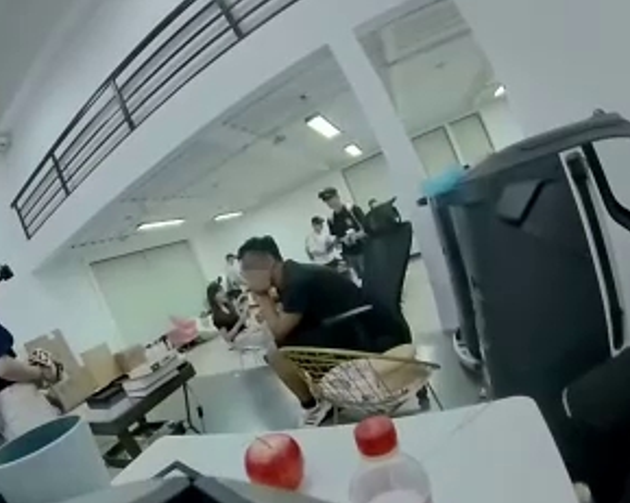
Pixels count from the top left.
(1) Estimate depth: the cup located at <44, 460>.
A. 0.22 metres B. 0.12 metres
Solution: B. 0.12 metres
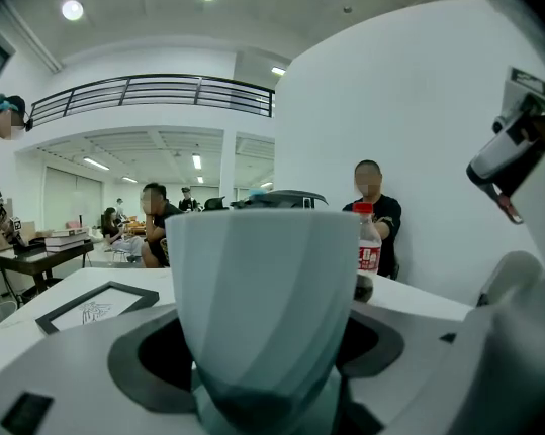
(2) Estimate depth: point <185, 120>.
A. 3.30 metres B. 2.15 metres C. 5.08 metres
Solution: B. 2.15 metres
